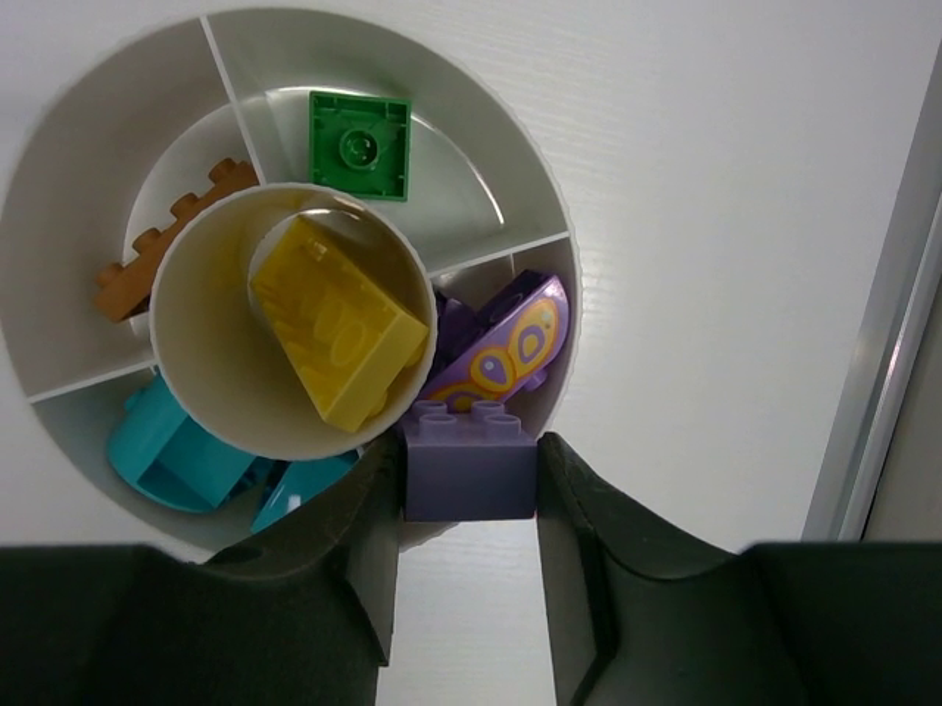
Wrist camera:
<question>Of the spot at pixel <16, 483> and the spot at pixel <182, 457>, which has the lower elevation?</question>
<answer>The spot at pixel <16, 483></answer>
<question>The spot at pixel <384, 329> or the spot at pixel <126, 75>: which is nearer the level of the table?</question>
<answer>The spot at pixel <126, 75></answer>
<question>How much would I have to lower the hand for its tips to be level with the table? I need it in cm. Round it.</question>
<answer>11 cm</answer>
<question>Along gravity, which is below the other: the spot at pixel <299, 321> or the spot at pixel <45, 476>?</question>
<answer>The spot at pixel <45, 476></answer>
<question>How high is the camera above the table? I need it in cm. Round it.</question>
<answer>25 cm</answer>
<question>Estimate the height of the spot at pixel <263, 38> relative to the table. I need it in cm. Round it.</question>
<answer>8 cm</answer>
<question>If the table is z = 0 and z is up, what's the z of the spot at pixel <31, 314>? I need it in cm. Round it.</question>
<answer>8 cm</answer>
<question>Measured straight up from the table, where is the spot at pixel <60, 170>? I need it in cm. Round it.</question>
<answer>8 cm</answer>
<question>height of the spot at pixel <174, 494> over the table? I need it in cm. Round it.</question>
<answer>8 cm</answer>
